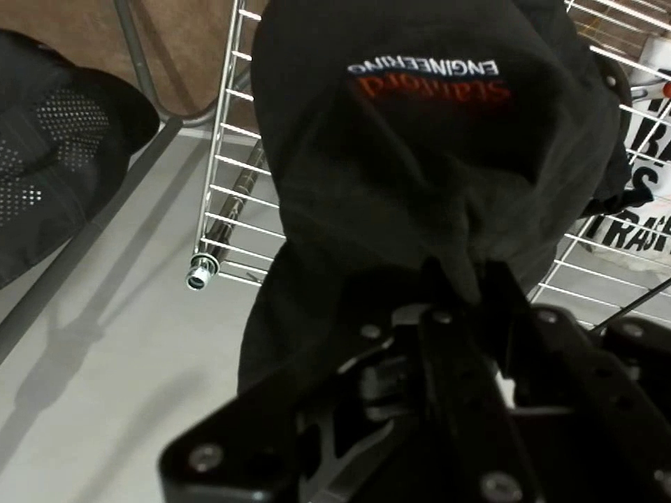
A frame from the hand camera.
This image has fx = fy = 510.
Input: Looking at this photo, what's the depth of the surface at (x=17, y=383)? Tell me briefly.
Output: Roughly 76.0 cm from the viewpoint.
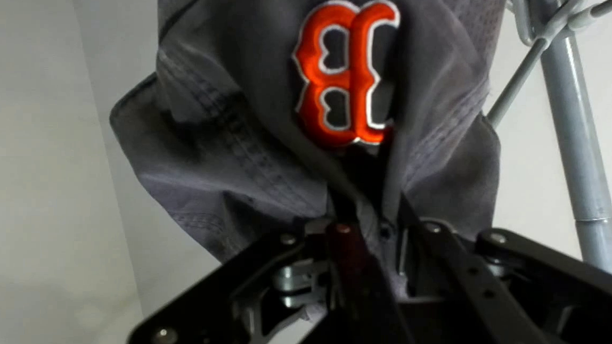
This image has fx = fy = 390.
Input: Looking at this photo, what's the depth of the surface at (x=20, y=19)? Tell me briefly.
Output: Roughly 117.0 cm from the viewpoint.
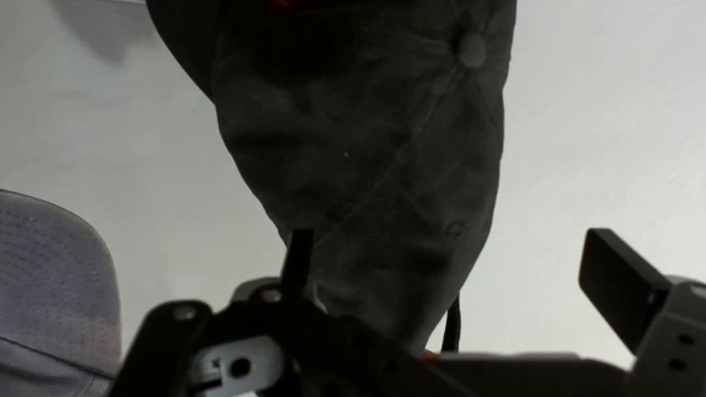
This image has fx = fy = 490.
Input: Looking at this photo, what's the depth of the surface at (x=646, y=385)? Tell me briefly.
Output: Roughly 7.7 cm from the viewpoint.
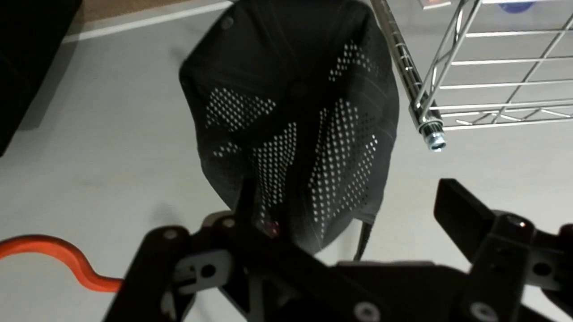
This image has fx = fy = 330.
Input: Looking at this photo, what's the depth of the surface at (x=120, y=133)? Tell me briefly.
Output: Roughly 91.3 cm from the viewpoint.
